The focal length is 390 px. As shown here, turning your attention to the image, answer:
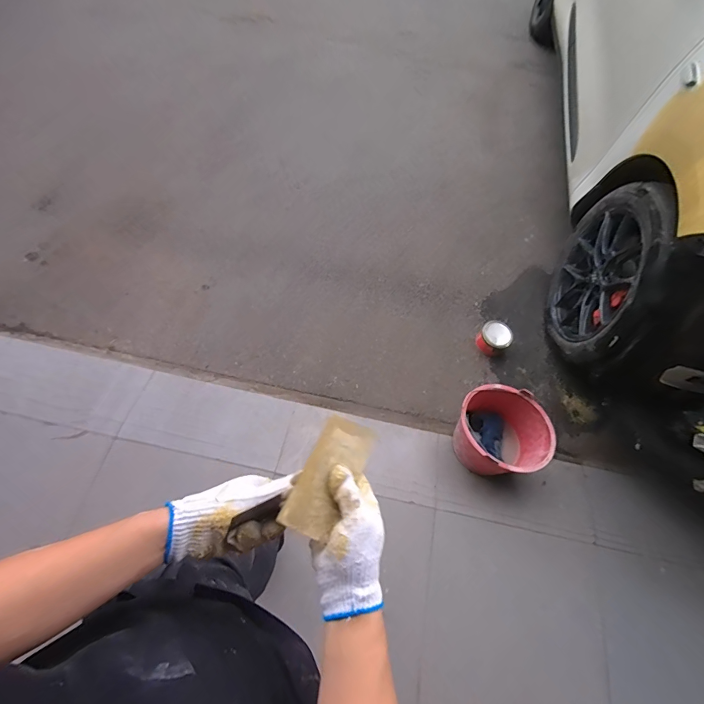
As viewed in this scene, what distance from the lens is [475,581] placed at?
1274 millimetres

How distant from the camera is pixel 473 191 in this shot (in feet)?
6.802

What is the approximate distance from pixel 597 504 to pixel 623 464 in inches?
6.93

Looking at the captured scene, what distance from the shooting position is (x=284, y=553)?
1.172m

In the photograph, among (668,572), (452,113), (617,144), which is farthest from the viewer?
(452,113)

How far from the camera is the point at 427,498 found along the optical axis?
4.431 feet

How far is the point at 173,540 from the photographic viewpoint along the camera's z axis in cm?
41.3

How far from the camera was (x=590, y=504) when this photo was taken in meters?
1.367

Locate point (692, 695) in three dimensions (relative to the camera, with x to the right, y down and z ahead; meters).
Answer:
(0.913, 0.921, 1.041)

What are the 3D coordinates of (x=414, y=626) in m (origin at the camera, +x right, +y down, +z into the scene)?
(0.192, 0.847, 1.199)

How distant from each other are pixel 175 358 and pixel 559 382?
1.579 m

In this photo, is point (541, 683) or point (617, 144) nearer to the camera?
point (541, 683)

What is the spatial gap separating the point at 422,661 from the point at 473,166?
2.226 m

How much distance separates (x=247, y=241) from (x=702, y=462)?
1.932 metres

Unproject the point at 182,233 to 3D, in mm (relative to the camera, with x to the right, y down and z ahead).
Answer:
(-780, -547, 1789)

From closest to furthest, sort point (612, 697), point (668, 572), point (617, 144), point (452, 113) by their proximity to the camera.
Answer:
point (612, 697)
point (668, 572)
point (617, 144)
point (452, 113)

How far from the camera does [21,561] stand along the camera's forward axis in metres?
0.359

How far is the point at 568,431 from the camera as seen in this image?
1.537 m

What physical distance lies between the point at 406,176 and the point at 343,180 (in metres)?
0.330

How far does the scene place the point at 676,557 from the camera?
122.4 cm

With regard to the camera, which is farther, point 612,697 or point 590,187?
point 590,187

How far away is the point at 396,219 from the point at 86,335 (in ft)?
4.859

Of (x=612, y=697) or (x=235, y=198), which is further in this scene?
(x=235, y=198)
